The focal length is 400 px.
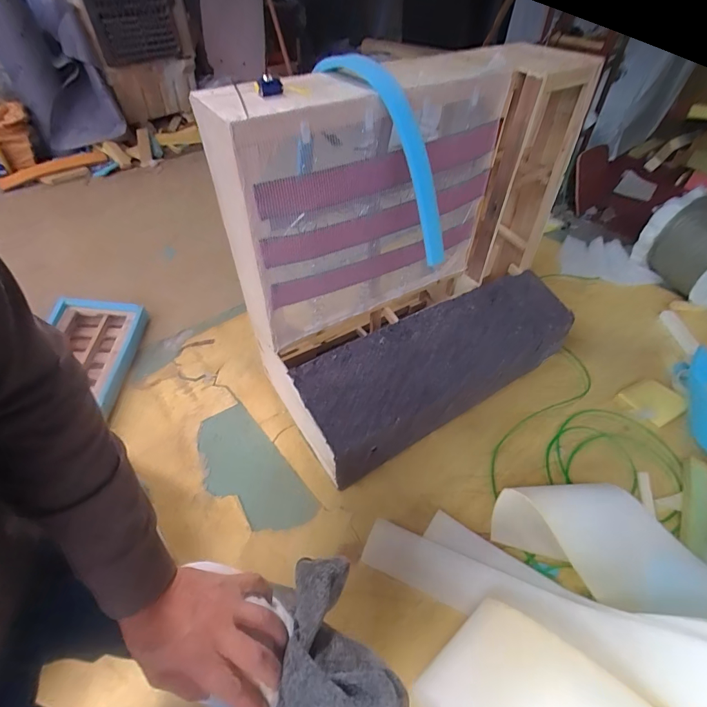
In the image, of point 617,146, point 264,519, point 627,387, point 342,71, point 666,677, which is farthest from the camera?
point 617,146

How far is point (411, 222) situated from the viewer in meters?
1.200

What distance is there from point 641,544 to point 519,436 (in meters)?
0.457

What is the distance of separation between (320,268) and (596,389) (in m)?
1.165

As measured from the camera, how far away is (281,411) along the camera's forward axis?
155.4 centimetres

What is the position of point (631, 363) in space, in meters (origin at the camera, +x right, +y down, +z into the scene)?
(1.094, 0.039, 1.570)

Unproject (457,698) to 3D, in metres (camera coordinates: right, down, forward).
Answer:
(0.226, 0.749, 0.866)

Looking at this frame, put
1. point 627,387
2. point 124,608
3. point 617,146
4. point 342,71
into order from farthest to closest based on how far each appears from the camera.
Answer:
1. point 617,146
2. point 627,387
3. point 342,71
4. point 124,608

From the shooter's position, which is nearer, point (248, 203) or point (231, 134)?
point (231, 134)

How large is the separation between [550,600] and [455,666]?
0.983 ft

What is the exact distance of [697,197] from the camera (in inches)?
63.17

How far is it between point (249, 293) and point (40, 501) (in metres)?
0.951

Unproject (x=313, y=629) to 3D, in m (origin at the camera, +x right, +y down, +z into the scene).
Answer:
(-0.041, 0.283, 0.410)

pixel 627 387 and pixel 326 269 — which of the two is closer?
pixel 326 269

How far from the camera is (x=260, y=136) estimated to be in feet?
2.909

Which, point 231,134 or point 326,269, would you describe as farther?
point 326,269

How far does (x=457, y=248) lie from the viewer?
4.637 ft

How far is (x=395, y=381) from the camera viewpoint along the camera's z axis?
4.353 ft

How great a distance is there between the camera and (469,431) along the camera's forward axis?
1.431m

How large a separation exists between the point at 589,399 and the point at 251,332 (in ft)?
4.530

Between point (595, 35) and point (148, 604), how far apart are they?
82.98 inches

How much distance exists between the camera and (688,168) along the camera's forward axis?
2.143 meters

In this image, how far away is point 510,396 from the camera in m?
1.504
